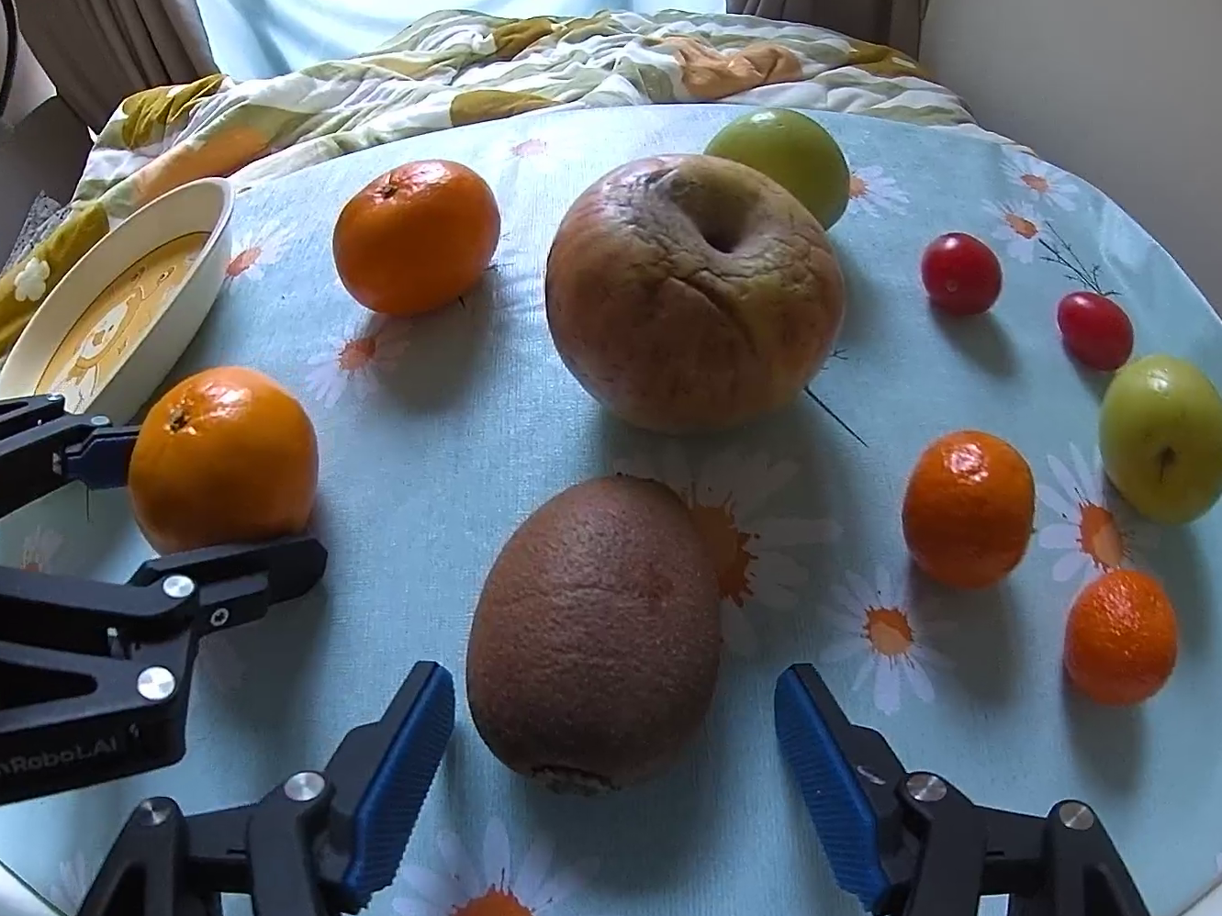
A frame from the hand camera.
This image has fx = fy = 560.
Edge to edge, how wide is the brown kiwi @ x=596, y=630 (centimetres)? 4.8 centimetres, roughly.
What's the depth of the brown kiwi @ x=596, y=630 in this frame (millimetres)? Around 95 millimetres.
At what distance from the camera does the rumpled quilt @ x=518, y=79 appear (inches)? It's about 26.4 inches away.
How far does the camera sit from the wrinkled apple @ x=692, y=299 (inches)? The camera is 3.9 inches from the wrinkled apple @ x=692, y=299.
